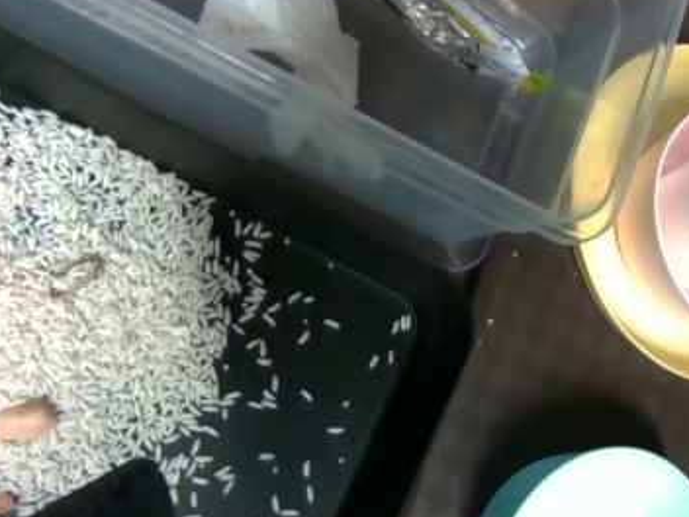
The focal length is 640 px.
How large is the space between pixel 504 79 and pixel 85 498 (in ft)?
0.885

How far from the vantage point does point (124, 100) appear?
26.4 centimetres

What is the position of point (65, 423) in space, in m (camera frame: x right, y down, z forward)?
(-0.101, 0.061, 0.252)

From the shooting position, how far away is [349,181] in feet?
0.816

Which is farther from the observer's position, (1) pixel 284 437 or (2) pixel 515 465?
(2) pixel 515 465

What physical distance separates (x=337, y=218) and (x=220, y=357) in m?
0.074

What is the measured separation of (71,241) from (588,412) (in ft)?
0.796

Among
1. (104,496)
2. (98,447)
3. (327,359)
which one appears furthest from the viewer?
(327,359)

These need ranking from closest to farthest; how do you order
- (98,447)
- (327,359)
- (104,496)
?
(104,496), (98,447), (327,359)

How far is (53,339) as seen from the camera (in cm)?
25.5

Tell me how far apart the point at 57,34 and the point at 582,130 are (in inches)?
7.43

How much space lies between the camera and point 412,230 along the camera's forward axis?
0.918ft

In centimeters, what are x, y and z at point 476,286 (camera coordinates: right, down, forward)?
(6.3, 1.3, 29.7)

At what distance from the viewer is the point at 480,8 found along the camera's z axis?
30.4 cm

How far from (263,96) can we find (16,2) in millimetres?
84

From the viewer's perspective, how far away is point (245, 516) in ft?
0.865

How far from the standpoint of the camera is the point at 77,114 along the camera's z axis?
26.6cm

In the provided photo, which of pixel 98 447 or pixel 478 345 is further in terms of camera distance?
pixel 478 345

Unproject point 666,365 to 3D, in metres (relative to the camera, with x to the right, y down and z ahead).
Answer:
(0.165, 0.055, 0.304)

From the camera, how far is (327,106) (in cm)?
18.6

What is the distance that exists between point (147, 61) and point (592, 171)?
0.505 ft

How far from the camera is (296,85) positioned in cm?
18.4
